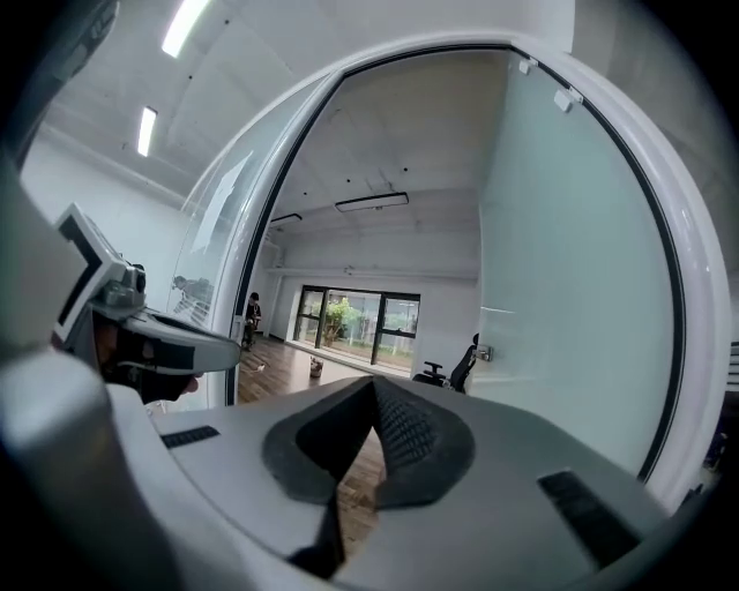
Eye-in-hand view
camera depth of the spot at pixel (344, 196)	10.9 feet
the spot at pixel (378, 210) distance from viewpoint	11.9 feet
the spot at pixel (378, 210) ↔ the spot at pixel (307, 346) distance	13.2 feet
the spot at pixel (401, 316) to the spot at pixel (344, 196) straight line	9.5 feet
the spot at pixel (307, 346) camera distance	15.3 feet
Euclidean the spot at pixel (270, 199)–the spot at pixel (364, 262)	12.6 feet
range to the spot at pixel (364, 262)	14.0 feet
